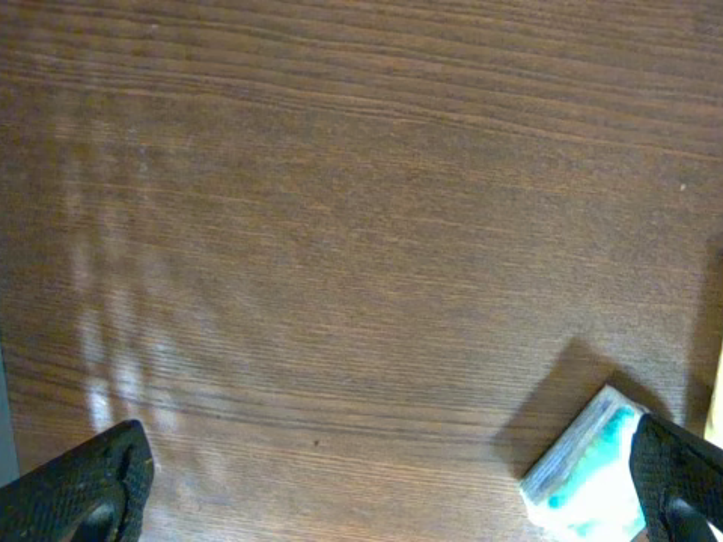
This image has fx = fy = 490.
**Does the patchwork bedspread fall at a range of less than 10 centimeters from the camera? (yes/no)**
Not in view

